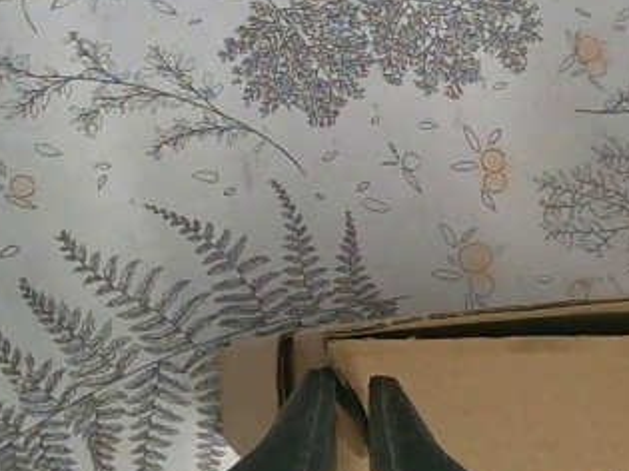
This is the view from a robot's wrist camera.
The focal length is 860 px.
- distance from camera to the spot at pixel column 36, row 426: 27.7 cm
- estimated depth of the spot at pixel column 292, row 294: 29.7 cm
- depth to the spot at pixel column 170, row 322: 28.8 cm
- closer: the spot at pixel column 400, row 416 or the spot at pixel column 602, row 388: The spot at pixel column 400, row 416
- the spot at pixel column 36, row 264 distance to camera: 28.3 cm
- distance between the spot at pixel column 400, row 416 and the spot at pixel column 36, row 264: 19.1 cm
